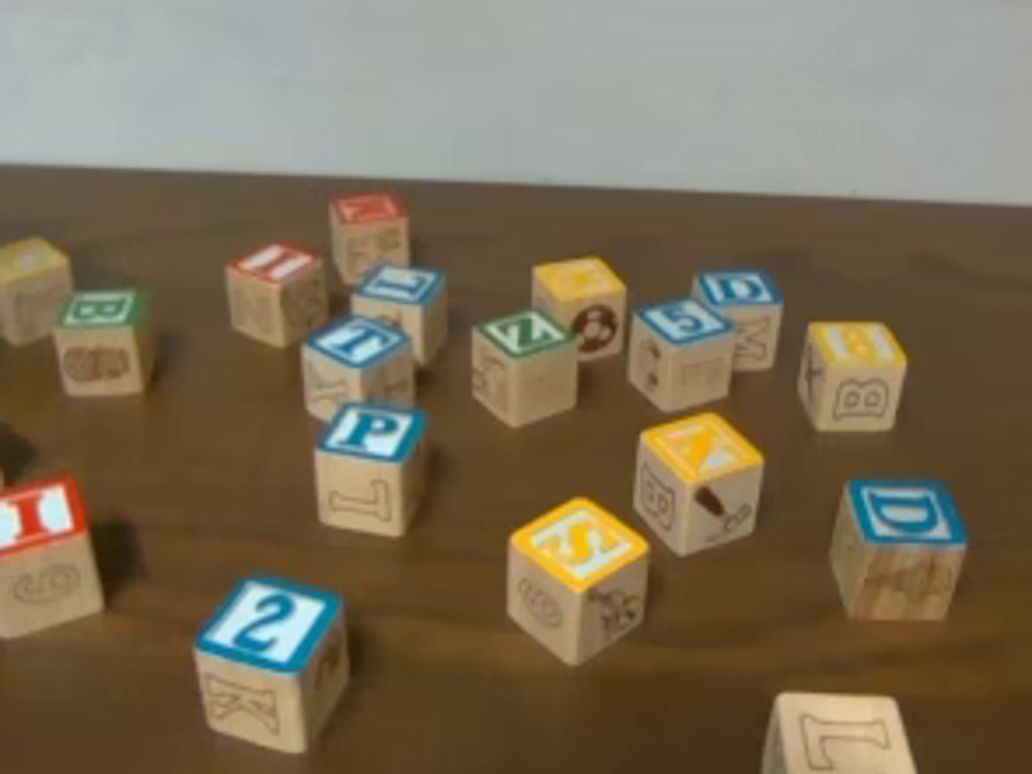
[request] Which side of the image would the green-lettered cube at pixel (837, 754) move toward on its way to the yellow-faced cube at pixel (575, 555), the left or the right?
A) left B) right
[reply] A
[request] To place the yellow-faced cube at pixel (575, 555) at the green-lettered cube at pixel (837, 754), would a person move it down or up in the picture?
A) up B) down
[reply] B
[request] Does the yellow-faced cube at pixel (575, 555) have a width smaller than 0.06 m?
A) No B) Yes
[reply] B
